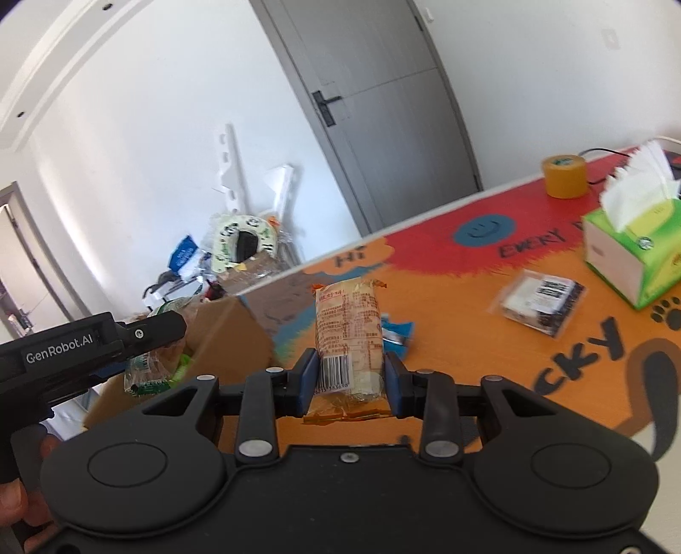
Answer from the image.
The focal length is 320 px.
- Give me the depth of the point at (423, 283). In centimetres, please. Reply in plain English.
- From the viewpoint of this photo, the point at (423, 283) is 38.4 cm away.
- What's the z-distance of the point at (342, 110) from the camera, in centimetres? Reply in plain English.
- Along the camera's viewing axis, the point at (342, 110) is 165.3 cm out.
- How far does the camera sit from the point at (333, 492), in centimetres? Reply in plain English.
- The camera is separated from the point at (333, 492) by 4.6 cm.
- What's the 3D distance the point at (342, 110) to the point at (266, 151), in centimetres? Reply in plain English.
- The distance separating the point at (342, 110) and the point at (266, 151) is roughly 50.8 cm.
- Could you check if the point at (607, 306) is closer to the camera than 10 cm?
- No
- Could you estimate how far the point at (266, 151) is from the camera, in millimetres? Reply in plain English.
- The point at (266, 151) sits 1746 mm from the camera.
